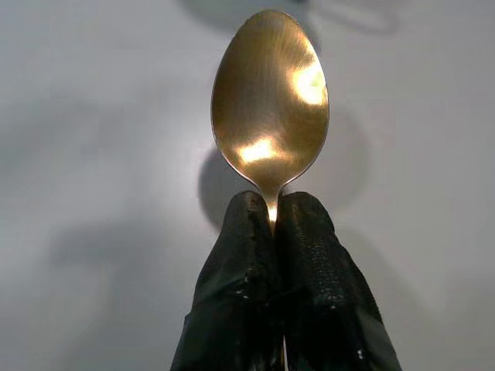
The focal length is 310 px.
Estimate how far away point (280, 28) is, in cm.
11.1
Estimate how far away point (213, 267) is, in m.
0.064
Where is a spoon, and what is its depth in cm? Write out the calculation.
Pixel: (271, 96)
Edge pixels: (214, 85), (321, 147)
Size in the image = √((321 - 214)² + (147 - 85)²) = 124 px
Physical size ≈ 4.3 cm
Distance = focal length · physical size / size in the image = 310 · 4.3 / 124 = 10.8 cm
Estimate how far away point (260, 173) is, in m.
0.111
